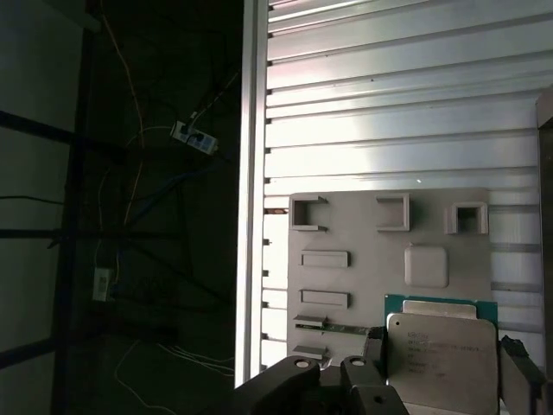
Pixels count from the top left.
As the crow flies, the silvery square cpu at (440, 359) to the point at (175, 40) is 1.6 m.
Measured point to point, the point at (426, 388) and the point at (16, 38) are 1.7 m apart.
From the look of it, the point at (175, 40) is 1.5 m from the camera.
The point at (92, 28) sits 1.6 m from the camera.
In camera coordinates, the point at (136, 221) has a depth of 1.5 m.
Comparing the point at (426, 388) and the point at (114, 370), the more distant object is the point at (114, 370).
A straight line from the point at (92, 28) to the point at (136, 221) would be 0.9 m long.
Comparing how far the point at (365, 291) and the silvery square cpu at (440, 359) are from the camera, the farther is the point at (365, 291).
